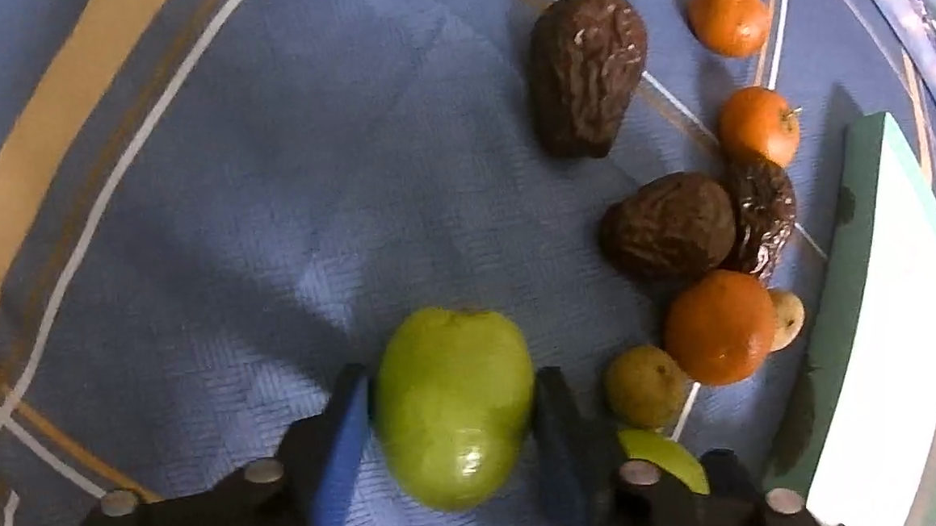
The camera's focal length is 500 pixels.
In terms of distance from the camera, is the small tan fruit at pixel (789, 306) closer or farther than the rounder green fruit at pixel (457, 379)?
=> Farther.
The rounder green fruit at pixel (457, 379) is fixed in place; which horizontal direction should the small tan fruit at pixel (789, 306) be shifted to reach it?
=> Left.
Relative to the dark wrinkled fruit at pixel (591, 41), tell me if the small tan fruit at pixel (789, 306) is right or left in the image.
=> Right.
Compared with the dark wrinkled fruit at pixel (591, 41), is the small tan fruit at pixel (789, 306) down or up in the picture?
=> Down.
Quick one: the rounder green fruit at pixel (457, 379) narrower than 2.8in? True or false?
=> True.
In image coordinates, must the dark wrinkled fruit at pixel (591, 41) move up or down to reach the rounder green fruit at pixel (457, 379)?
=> Down.
